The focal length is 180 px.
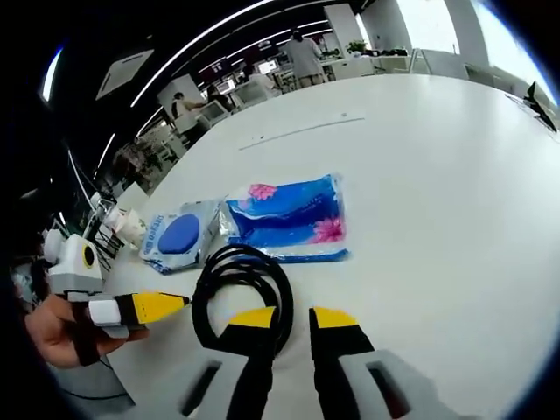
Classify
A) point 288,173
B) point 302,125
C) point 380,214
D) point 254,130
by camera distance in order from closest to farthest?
1. point 380,214
2. point 288,173
3. point 302,125
4. point 254,130

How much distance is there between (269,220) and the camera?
19.1 centimetres

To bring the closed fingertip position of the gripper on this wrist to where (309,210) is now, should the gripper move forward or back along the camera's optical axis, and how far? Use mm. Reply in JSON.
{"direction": "forward", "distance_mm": 48}

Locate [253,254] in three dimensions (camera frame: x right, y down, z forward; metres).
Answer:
(-0.033, 0.032, 0.168)

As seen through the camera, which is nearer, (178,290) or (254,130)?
(178,290)

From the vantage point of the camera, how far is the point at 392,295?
0.379 feet

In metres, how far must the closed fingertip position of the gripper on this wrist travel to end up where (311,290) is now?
0.02

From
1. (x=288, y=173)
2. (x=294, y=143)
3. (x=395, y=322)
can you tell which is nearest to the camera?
(x=395, y=322)

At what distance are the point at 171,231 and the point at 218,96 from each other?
116.57 inches

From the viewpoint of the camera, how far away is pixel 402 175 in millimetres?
184

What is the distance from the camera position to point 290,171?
0.27 m

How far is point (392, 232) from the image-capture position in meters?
0.15

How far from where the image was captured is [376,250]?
144 millimetres

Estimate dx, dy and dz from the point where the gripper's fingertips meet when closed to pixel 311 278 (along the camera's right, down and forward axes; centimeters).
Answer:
(0.8, -0.5, 2.4)

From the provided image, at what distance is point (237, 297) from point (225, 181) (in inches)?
9.44

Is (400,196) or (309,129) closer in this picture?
(400,196)

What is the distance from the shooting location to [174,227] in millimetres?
282

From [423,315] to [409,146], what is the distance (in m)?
0.22

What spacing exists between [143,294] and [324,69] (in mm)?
3207

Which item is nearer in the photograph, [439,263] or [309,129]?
[439,263]

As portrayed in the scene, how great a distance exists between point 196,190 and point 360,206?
34.5 cm

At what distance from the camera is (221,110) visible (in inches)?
93.87

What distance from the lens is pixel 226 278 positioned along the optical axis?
0.18 meters

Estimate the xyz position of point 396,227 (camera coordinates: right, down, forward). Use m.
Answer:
(0.099, 0.008, 0.149)

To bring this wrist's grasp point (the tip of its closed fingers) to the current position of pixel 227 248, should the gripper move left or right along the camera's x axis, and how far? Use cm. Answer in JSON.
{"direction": "left", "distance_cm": 7.2}

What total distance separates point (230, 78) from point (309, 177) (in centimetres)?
361.3

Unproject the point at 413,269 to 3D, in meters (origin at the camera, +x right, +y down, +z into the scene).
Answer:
(0.100, 0.040, 0.120)
